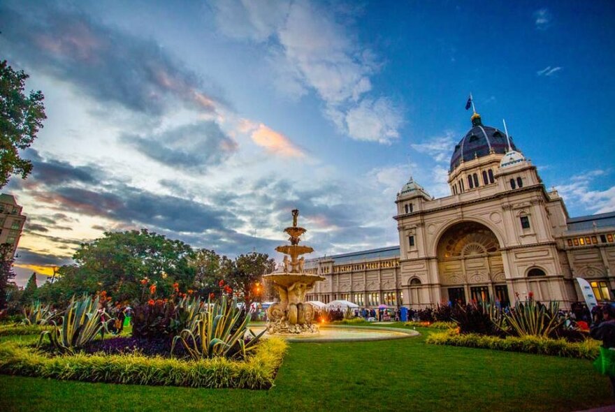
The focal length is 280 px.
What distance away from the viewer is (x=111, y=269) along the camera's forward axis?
33.0 metres

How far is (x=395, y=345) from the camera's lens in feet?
37.7

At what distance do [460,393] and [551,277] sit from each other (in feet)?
114

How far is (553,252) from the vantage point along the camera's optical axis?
31.0 metres

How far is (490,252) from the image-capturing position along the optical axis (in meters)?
37.7

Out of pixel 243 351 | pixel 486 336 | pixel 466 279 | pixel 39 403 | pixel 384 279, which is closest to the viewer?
pixel 39 403

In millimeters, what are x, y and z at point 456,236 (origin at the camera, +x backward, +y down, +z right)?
(-41531, 4468, 21931)

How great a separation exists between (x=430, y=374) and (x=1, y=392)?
8.60 metres

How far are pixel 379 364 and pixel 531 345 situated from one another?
608 centimetres

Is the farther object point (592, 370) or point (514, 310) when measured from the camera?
point (514, 310)

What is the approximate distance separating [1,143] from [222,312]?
12.7m

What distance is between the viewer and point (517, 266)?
33.0 meters

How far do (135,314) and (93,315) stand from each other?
3.47 ft

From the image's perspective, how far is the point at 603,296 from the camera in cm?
3102

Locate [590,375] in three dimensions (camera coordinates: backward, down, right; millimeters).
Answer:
(-6652, 3990, 6655)

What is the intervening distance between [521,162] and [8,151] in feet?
154

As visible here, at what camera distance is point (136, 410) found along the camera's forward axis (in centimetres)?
438

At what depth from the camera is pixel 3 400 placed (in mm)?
4582

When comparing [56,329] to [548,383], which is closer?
[548,383]

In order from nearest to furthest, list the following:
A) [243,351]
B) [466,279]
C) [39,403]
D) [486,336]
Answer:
[39,403], [243,351], [486,336], [466,279]

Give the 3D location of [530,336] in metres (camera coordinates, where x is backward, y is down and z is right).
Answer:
(-10.20, 4.73, 8.06)

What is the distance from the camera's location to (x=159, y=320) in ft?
27.4

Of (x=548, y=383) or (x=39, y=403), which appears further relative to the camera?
(x=548, y=383)
